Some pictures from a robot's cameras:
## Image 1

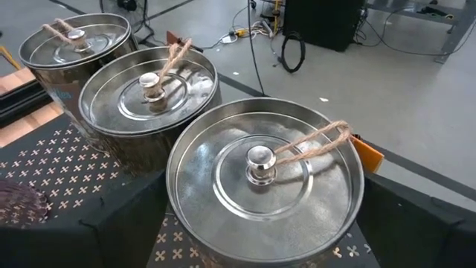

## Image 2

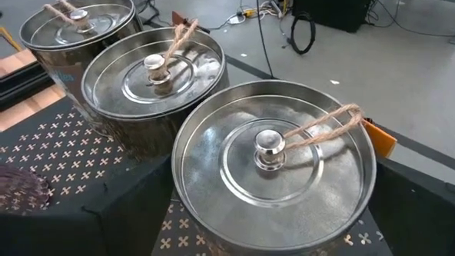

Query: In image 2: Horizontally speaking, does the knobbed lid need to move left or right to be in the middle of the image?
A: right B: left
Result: A
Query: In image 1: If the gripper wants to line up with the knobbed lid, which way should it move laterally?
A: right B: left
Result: B
